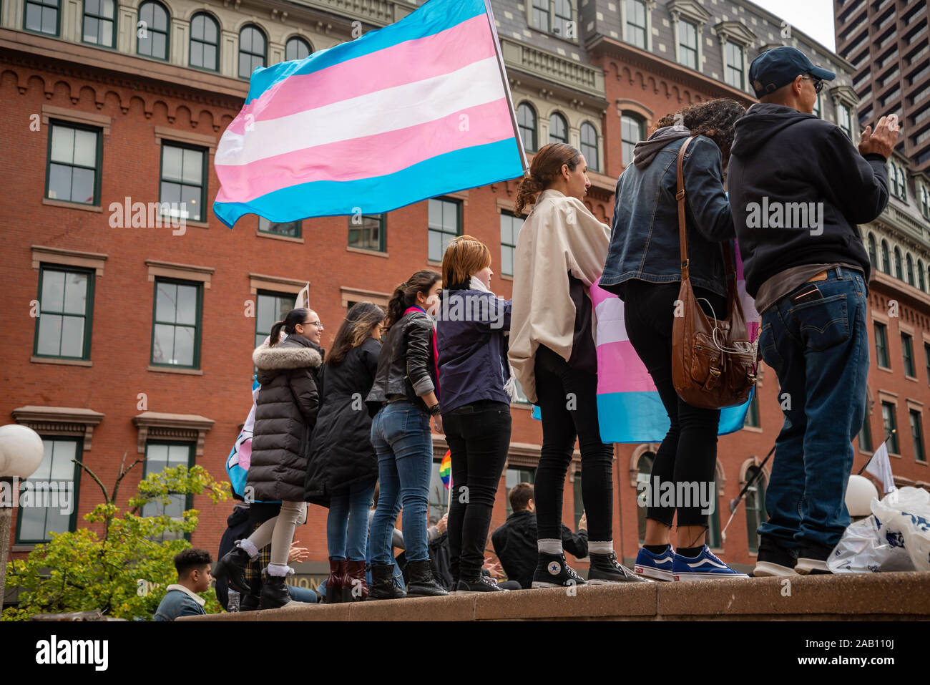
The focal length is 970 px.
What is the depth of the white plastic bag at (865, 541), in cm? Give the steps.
Opposite edges: (827, 565), (912, 563)
Physical span ≈ 33.1 cm
Span in the image = √((912 − 827)² + (565 − 563)²) = 85 px
Depth = focal length × physical span ÷ span in the image = 970 × 33.1 ÷ 85 = 377.7 cm
